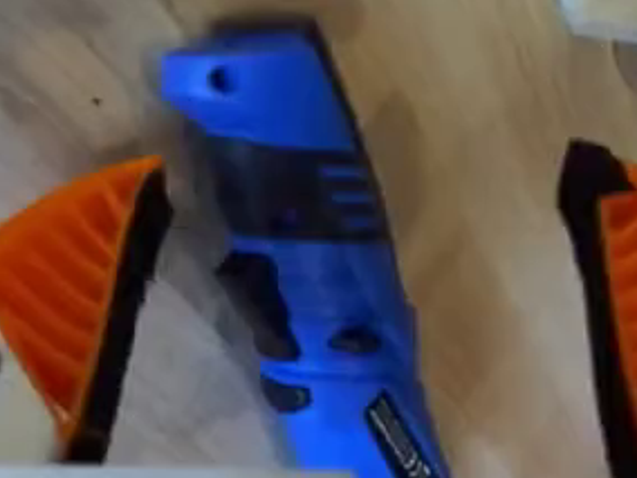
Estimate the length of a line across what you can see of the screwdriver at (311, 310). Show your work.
Real size ≈ 4.4 cm
Endpoints: (254, 329), (399, 283)
Apparent size = √((399 - 254)² + (329 - 283)²) = 152 px
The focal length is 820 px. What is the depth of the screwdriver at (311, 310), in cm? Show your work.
Depth = focal length × real size / apparent size = 820 × 4.4 / 152 = 23.7 cm
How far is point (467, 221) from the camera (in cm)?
33.7
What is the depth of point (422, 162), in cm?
31.2
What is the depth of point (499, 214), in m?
0.351
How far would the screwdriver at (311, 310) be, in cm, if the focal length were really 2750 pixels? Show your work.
Depth = focal length × real size / apparent size = 2750 × 4.4 / 152 = 79.6 cm
